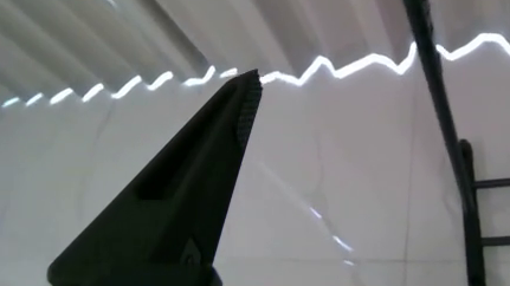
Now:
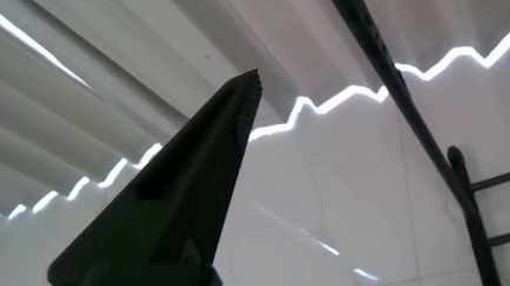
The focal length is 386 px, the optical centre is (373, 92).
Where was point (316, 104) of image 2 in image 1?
[335, 67]
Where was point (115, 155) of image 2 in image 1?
[129, 71]
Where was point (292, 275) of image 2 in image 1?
[280, 229]
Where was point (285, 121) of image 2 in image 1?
[299, 76]
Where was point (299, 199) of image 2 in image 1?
[300, 157]
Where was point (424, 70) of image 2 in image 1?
[450, 50]
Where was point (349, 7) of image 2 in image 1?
out of view
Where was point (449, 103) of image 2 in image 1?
[469, 94]
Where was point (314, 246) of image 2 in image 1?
[306, 206]
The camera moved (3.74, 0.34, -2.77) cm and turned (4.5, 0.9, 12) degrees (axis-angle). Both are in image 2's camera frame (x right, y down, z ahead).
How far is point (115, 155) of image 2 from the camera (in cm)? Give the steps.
In image 1: (129, 71)
Lens distortion: small
Without the rotation = (129, 71) rotated by (-4.5, -0.9, -12) degrees = (124, 154)
Disparity in x = 124 − 115 = 9 px, too small to triangulate
Depth by eye ≈ 146.4 cm
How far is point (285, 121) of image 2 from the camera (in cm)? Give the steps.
In image 1: (299, 76)
Lens distortion: small
Without the rotation = (299, 76) rotated by (-4.5, -0.9, -12) degrees = (294, 123)
Disparity in x = 294 − 285 = 9 px, too small to triangulate
Depth by eye ≈ 132.1 cm
